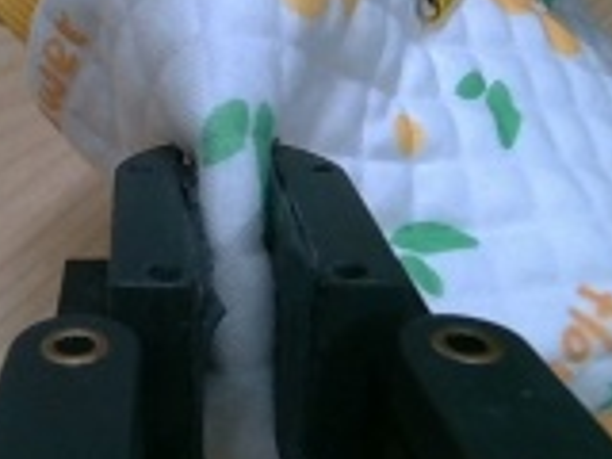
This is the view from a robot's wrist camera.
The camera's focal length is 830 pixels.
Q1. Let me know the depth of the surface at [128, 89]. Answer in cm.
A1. ~10.9 cm

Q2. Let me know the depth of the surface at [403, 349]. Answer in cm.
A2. ~6.9 cm

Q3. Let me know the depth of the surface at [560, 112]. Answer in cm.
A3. ~14.8 cm

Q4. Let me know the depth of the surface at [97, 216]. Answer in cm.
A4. ~21.5 cm

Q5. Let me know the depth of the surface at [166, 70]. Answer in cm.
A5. ~9.8 cm

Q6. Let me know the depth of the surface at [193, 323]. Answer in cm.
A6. ~7.4 cm

